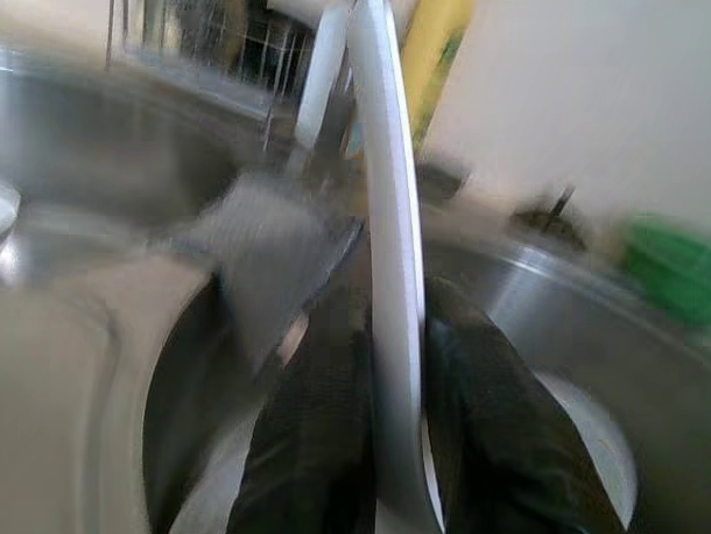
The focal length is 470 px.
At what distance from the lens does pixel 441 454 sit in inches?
2.65

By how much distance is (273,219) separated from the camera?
1.016ft

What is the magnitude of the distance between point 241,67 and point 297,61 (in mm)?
53

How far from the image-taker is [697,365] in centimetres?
32.9

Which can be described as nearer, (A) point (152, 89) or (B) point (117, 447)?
(B) point (117, 447)

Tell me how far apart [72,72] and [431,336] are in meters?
0.50

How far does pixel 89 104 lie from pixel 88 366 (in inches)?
14.56

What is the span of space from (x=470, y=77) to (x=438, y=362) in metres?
0.42

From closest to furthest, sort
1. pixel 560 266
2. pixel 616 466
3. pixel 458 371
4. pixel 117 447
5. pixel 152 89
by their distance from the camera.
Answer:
pixel 458 371 → pixel 117 447 → pixel 616 466 → pixel 560 266 → pixel 152 89

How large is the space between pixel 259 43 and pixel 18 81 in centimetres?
22.6

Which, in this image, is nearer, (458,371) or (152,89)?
(458,371)

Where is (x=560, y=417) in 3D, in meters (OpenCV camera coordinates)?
(0.026, 0.019, 0.060)

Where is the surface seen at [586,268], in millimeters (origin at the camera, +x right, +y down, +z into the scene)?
(187, 1, 385)

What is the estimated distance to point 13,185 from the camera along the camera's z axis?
0.45 metres

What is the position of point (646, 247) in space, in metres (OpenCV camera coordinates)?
(0.220, -0.015, 0.361)

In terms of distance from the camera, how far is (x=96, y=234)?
45.7cm

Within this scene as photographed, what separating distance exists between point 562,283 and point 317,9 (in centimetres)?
33.3

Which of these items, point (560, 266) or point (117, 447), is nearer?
point (117, 447)

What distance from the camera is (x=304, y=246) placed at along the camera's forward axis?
314 millimetres

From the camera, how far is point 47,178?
0.45 m

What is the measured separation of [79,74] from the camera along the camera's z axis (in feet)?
1.45

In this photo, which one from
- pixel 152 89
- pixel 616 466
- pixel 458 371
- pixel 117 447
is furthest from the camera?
pixel 152 89

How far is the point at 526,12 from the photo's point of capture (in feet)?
1.31
